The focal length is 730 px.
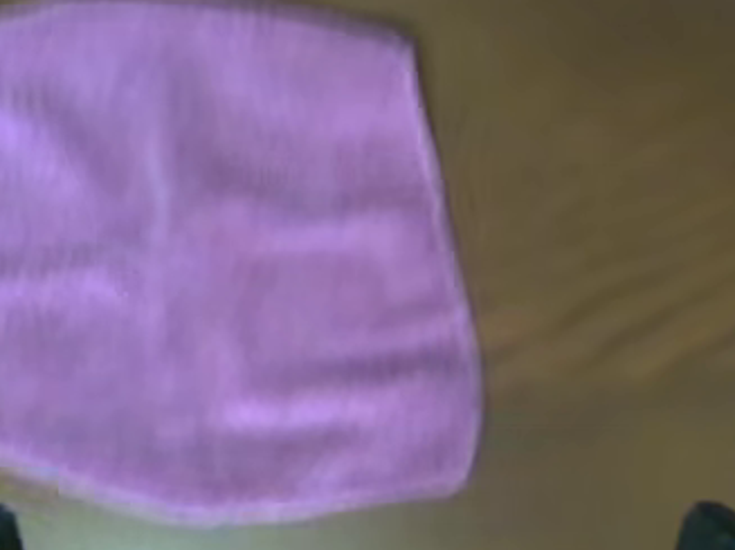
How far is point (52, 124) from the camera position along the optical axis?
37.8cm

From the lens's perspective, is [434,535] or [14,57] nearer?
[434,535]

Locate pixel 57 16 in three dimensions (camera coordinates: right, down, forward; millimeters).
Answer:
(-166, -138, 386)

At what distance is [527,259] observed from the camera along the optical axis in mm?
367

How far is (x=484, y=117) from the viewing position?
0.38 metres

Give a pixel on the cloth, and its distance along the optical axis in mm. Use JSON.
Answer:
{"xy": [160, 254], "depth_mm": 368}

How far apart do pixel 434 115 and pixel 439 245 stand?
6.8 centimetres

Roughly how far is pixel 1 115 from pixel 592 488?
1.171ft

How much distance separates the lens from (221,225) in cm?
37.0

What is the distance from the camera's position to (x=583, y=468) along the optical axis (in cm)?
35.5

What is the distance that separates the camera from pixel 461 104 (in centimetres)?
37.7

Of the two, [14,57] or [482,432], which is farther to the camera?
[14,57]

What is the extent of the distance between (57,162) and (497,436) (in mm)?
265

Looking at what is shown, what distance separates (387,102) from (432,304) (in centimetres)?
10.5

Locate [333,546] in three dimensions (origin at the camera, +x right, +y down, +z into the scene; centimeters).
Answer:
(-1.7, 13.4, 35.4)

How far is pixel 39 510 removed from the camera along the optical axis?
0.36 meters

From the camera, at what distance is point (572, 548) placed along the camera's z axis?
0.35m
